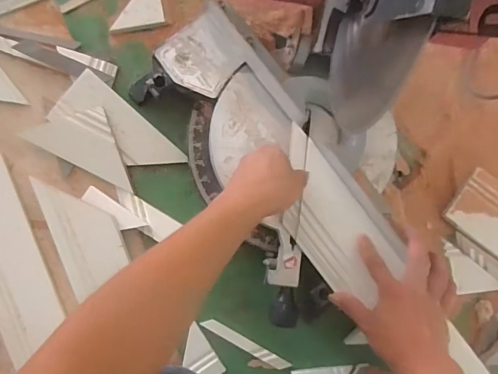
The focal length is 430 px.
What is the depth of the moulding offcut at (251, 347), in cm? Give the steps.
Endpoints: (203, 321), (285, 369)
Physical size ≈ 14.3 cm
Size in pixels = √((285 - 203)² + (369 - 321)²) = 95 px
Distance from the camera = focal length × physical size / size in pixels = 430 × 14.3 / 95 = 64.7 cm
